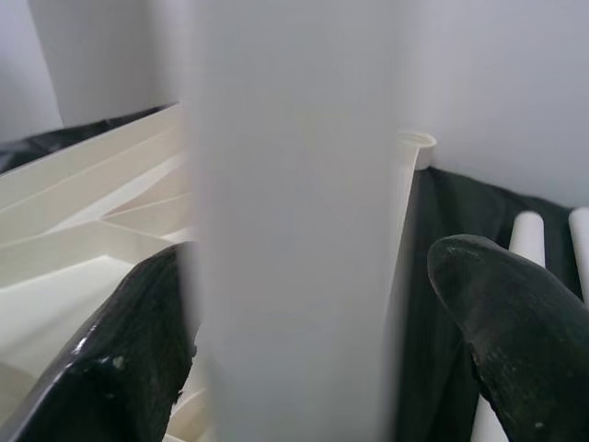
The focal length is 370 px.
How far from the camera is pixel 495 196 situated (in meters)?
0.45

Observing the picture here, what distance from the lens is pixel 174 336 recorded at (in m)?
0.07

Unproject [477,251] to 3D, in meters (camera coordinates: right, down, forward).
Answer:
(0.041, 0.008, 0.083)

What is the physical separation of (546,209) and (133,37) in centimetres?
84.7

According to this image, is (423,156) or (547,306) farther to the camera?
(423,156)

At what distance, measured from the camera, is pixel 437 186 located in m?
0.47

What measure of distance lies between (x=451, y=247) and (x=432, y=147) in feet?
1.38

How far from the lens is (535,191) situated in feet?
1.42

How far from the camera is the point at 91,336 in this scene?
0.06 m

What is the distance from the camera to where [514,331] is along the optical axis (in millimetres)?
67

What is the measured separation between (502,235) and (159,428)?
0.42 metres

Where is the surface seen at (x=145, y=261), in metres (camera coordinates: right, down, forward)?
(-0.032, 0.010, 0.078)

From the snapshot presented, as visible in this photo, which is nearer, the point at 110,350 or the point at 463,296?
the point at 110,350

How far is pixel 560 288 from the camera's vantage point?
0.220ft

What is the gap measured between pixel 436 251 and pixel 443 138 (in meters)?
0.41

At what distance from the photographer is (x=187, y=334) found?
0.256 ft

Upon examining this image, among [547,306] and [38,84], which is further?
[38,84]

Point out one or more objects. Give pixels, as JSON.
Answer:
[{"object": "leg", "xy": [294, 231]}]
